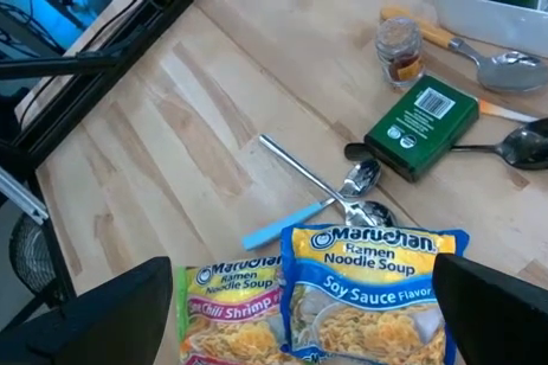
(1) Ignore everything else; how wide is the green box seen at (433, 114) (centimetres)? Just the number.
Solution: 8.4
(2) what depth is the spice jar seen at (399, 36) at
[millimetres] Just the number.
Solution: 339
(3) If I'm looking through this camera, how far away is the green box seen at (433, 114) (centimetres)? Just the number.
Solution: 32.9
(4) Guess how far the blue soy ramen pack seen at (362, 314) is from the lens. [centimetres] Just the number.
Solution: 28.7
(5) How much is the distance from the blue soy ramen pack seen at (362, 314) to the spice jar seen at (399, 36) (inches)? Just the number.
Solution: 9.5
